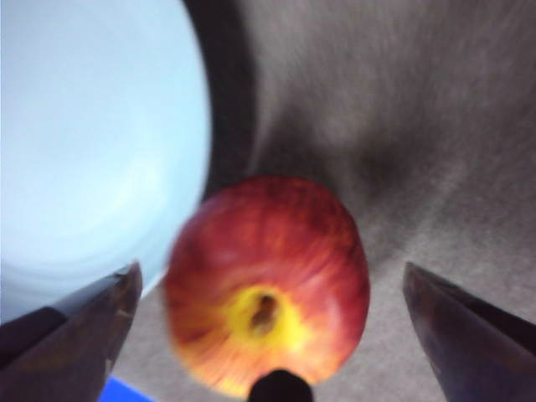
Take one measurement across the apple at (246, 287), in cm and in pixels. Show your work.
Real span ≈ 6.1 cm
Opposite edges: (165, 303), (366, 264)
Apparent span = √((366 - 165)² + (303 - 264)²) = 205 px
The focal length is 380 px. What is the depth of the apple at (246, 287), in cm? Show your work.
Depth = focal length × real span / apparent span = 380 × 6.1 / 205 = 11.3 cm
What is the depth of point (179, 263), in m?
0.11
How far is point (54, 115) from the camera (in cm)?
17.4
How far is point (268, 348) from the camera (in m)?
0.11
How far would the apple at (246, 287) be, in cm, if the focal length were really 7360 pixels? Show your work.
Depth = focal length × real span / apparent span = 7360 × 6.1 / 205 = 219.0 cm
